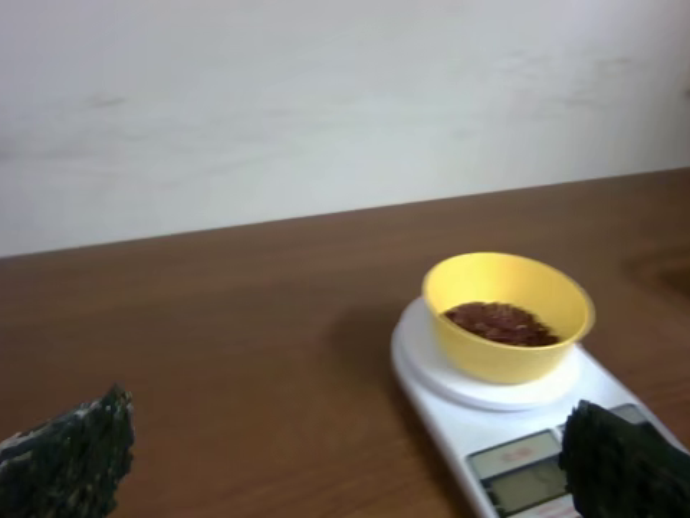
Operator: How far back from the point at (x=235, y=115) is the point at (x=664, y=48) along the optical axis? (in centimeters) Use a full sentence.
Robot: The point at (x=664, y=48) is farther from the camera than the point at (x=235, y=115) by 13.8 cm.
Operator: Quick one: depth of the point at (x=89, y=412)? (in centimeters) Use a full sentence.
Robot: The distance between the lens and the point at (x=89, y=412) is 8.3 cm.
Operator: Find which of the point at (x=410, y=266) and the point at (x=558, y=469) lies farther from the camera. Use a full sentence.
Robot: From the camera's viewpoint, the farther of the point at (x=410, y=266) and the point at (x=558, y=469) is the point at (x=410, y=266).
